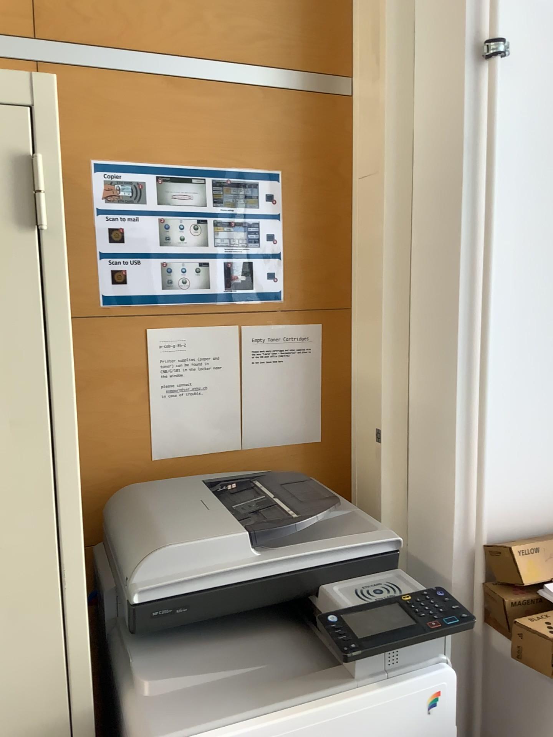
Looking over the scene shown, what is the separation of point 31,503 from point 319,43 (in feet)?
3.88

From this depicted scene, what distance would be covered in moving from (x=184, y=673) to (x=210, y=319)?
0.74 meters

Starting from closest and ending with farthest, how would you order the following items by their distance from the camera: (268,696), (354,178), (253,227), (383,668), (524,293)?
(268,696) → (383,668) → (524,293) → (354,178) → (253,227)

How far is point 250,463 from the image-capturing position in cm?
147

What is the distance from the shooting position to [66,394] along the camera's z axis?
2.63ft

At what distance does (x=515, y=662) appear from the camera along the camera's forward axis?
1.12 meters

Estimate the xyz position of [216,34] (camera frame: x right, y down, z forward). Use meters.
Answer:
(-0.13, -0.71, 1.33)

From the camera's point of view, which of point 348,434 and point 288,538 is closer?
point 288,538

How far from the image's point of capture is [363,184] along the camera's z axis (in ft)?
4.27

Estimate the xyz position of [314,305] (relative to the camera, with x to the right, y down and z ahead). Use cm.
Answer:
(9, -13, 150)

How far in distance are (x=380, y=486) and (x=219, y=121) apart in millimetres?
886

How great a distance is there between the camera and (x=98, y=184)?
4.14ft

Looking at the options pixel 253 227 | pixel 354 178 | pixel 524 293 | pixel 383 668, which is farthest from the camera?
pixel 253 227

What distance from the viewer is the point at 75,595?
84 centimetres

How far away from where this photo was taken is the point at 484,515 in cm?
126

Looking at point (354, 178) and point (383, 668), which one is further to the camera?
point (354, 178)

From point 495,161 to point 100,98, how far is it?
79 cm

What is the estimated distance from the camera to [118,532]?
3.48 feet

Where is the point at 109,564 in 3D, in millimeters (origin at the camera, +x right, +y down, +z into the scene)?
(-303, 373, 1121)

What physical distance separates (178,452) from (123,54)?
2.79 feet

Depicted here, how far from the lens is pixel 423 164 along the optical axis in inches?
48.8

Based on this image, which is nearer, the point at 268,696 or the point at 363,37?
the point at 268,696

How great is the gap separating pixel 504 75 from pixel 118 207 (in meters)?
0.80
